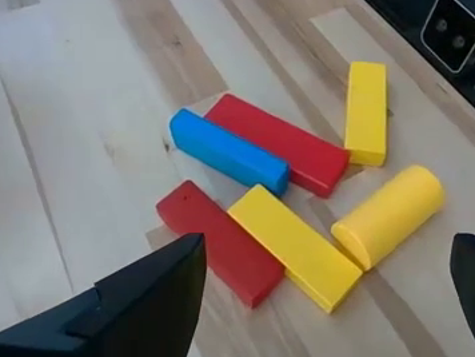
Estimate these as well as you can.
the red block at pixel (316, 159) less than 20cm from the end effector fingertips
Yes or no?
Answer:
Yes.
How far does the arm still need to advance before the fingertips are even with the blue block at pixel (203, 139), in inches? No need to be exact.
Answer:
6in.
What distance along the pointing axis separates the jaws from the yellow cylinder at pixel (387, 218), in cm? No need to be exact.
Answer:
10cm.
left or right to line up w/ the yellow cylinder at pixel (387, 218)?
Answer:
Right.
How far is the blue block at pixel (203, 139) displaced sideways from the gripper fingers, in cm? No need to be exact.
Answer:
Left: 6cm.
